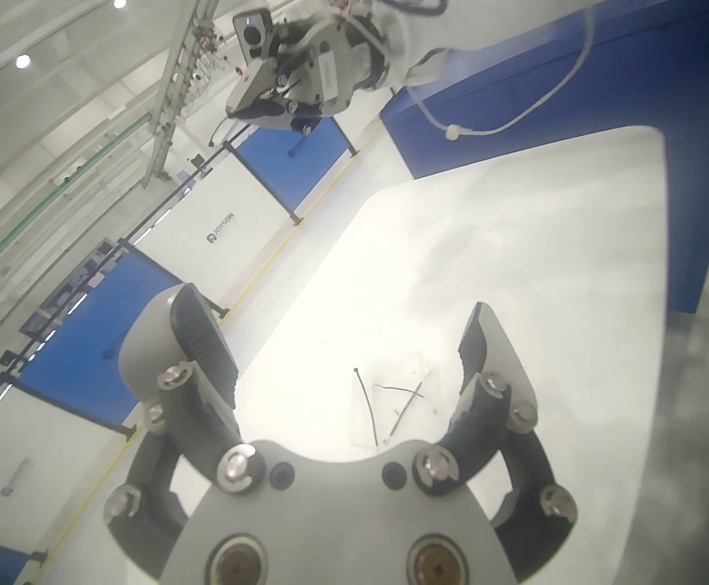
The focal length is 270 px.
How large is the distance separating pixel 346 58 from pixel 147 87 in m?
7.308

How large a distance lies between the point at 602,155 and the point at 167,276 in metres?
3.137

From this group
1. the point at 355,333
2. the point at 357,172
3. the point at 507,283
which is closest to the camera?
the point at 507,283

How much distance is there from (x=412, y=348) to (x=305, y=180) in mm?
3510

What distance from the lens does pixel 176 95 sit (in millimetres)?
5291

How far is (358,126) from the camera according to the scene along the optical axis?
3848 mm

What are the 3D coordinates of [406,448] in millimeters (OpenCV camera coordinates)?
(15, 39, 65)

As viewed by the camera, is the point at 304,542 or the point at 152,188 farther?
the point at 152,188

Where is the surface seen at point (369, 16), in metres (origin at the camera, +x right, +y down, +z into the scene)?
(0.022, -0.252, 0.227)

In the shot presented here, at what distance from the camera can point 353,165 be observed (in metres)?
3.494

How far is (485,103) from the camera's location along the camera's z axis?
1.689ft

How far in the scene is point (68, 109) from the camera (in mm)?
3951

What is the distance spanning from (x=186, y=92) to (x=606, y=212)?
7.383 m

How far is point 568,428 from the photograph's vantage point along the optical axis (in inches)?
8.24

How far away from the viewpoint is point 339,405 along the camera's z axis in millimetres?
374

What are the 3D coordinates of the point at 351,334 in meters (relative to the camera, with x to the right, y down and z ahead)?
(0.011, 0.072, 0.453)

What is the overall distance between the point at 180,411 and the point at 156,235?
3104mm

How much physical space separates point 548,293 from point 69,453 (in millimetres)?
3675

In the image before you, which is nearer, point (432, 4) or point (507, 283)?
point (432, 4)

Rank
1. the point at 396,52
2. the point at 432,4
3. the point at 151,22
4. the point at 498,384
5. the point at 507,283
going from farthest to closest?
the point at 151,22, the point at 507,283, the point at 396,52, the point at 432,4, the point at 498,384

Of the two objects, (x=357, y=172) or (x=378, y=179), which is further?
(x=357, y=172)

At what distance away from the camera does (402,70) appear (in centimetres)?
26.7

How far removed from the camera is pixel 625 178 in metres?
0.313
